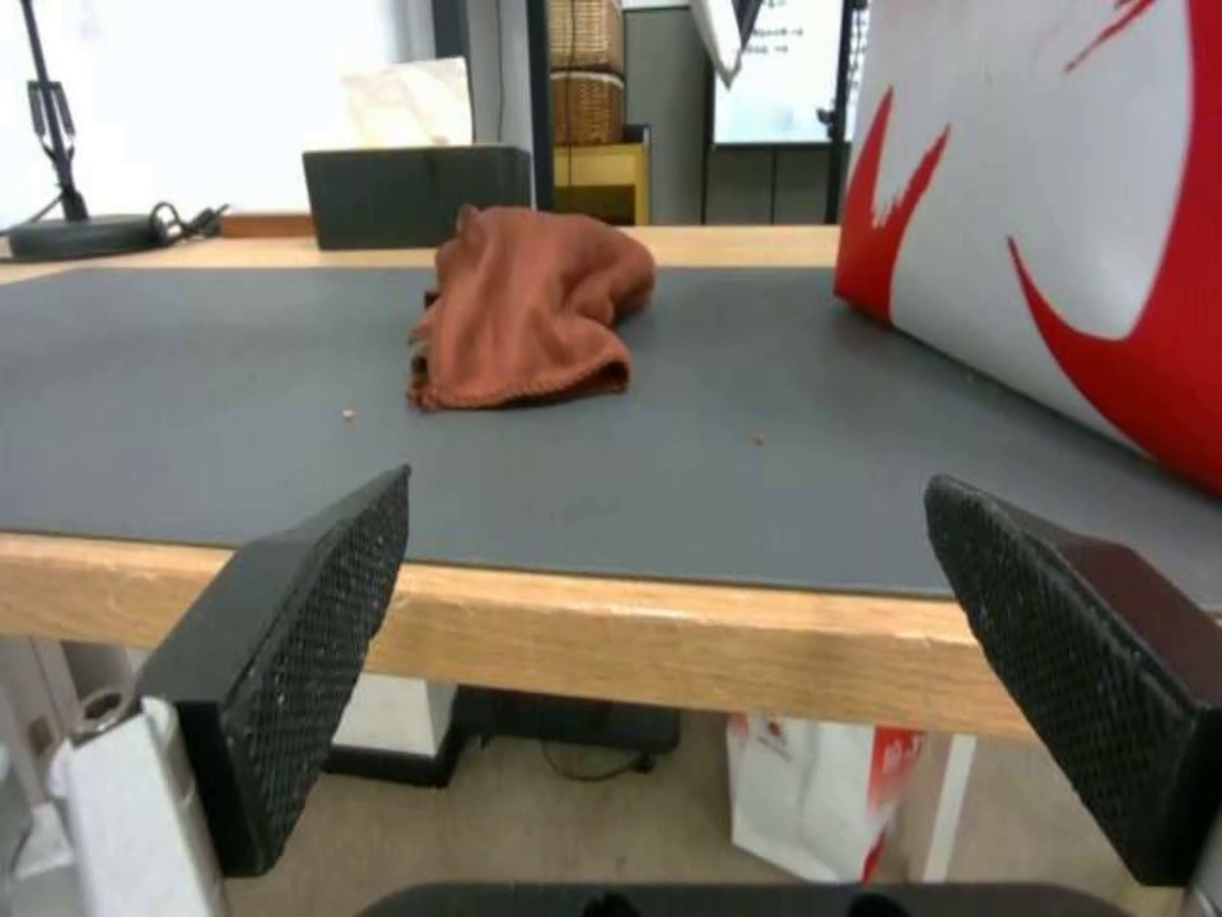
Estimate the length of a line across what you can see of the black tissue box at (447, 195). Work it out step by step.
True span ≈ 23.7 cm
Opposite edges: (309, 201), (530, 193)
Span in pixels = √((530 - 309)² + (201 - 193)²) = 221 px
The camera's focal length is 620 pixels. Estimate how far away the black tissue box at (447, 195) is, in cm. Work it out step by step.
Depth = focal length × true span / span in pixels = 620 × 23.7 / 221 = 66.5 cm
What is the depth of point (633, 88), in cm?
251.3
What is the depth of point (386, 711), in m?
1.127
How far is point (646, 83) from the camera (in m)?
2.500
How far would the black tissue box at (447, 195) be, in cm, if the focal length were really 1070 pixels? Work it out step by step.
Depth = focal length × true span / span in pixels = 1070 × 23.7 / 221 = 114.7 cm
